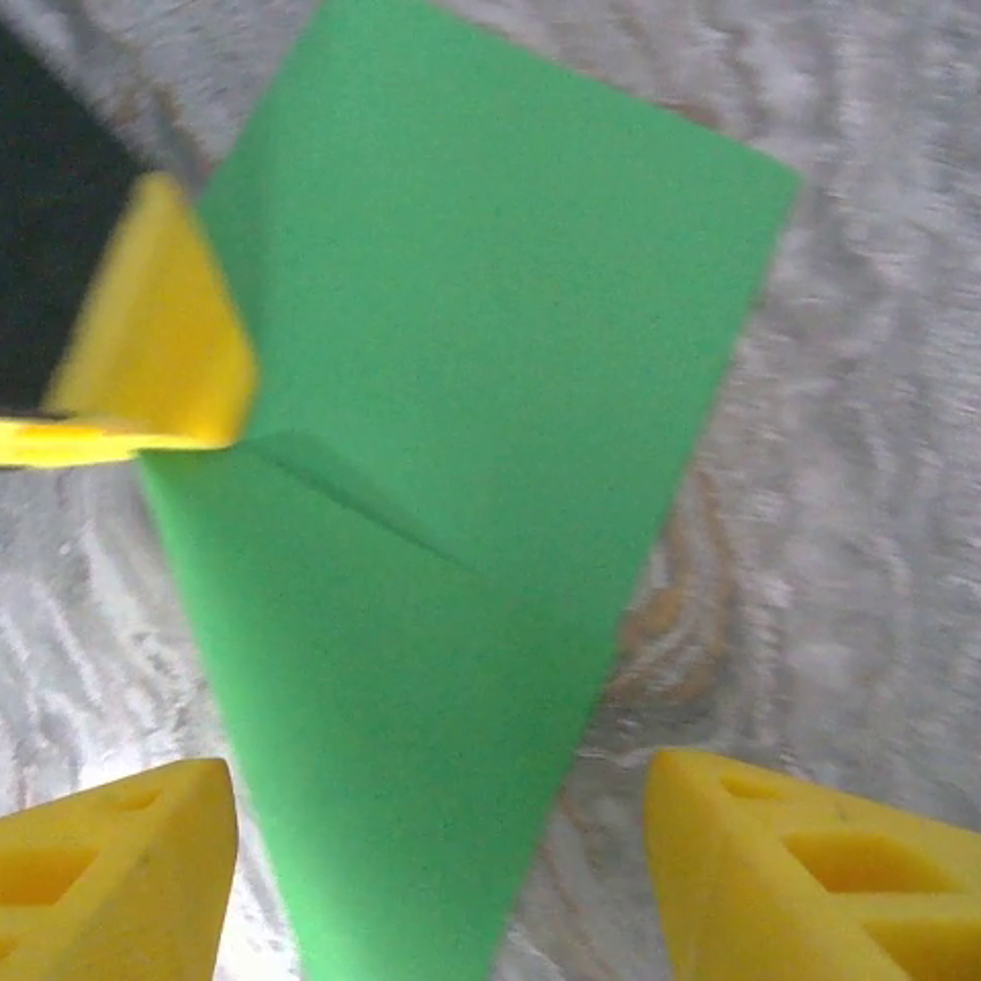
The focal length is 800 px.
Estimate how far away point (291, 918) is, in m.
0.136
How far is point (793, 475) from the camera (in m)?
0.145
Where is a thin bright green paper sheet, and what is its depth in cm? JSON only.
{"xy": [495, 264], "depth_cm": 16.1}
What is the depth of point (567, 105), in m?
0.170
